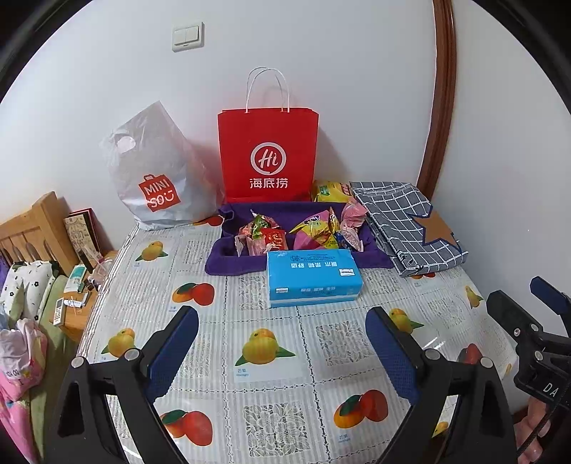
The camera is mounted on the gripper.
[INFO] Distance (the red bag at pixel (268,154), the tray at pixel (228,266)): 11 in
[INFO] distance from camera to the yellow packet at pixel (330,191): 24 in
[INFO] the folded cloth at pixel (407,228) depth estimate: 20 in
[INFO] the white bag at pixel (153,171) range from camera: 16 in
[INFO] the spot at (235,129) depth estimate: 17 in
[INFO] distance from the tissue pack at pixel (312,277) to the desk at pixel (271,357): 5 in
[INFO] farther from viewpoint the red bag at pixel (268,154) vs the tissue pack at pixel (312,277): The red bag
